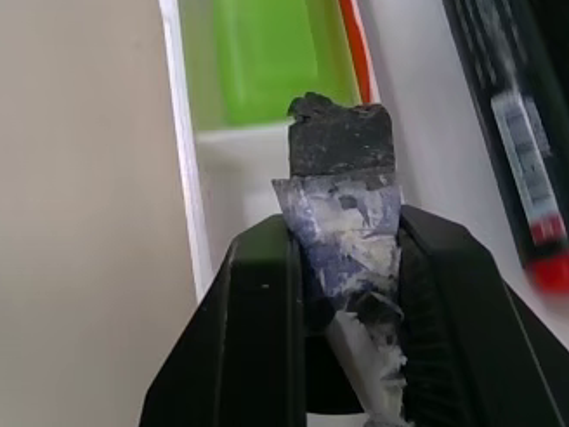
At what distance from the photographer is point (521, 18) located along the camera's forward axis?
0.452 feet

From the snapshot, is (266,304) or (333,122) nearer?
(266,304)

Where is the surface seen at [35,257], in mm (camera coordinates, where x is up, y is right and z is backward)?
(-9, -52, -145)

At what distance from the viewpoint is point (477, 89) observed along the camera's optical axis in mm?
140

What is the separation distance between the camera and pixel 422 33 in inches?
6.11

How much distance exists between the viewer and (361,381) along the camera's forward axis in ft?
0.280

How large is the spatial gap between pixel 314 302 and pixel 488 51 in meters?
0.078

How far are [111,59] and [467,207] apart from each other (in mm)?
87

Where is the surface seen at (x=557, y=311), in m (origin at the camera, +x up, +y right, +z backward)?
(-0.020, 0.055, -0.140)

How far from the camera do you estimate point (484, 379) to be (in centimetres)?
6.5

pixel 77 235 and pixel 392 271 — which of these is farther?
pixel 77 235

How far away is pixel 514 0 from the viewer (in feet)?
0.455

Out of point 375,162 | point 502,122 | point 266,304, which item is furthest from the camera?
point 502,122

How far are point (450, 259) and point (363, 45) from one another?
0.077m

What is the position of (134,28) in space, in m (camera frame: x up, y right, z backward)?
(0.044, -0.036, -0.160)

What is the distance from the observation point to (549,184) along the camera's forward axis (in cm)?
12.9

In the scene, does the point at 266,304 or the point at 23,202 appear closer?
the point at 266,304

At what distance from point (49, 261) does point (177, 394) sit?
0.087 m

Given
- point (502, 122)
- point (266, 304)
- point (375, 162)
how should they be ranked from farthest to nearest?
1. point (502, 122)
2. point (375, 162)
3. point (266, 304)

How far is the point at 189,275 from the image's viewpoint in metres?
0.144

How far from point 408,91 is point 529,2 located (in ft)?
0.102

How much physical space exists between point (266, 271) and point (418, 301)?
0.058 feet

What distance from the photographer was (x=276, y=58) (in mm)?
136
